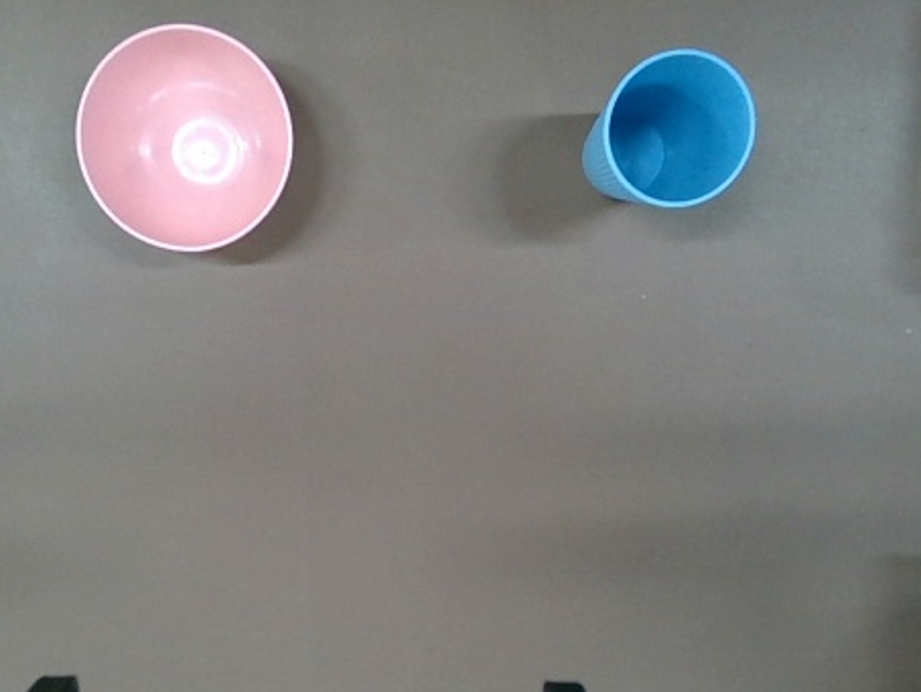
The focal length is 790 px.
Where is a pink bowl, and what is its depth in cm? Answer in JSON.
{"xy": [183, 116], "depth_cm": 51.8}
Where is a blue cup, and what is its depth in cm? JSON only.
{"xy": [670, 145], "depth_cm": 51.1}
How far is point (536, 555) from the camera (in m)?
0.58
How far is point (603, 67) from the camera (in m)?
0.52
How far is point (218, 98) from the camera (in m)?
0.51
